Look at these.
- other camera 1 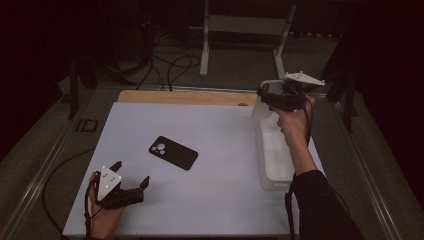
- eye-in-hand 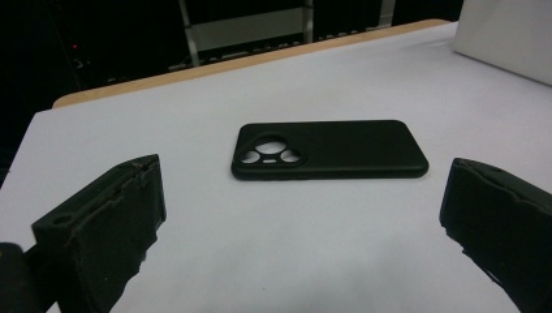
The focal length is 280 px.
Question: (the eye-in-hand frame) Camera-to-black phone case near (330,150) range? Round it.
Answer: 25 centimetres

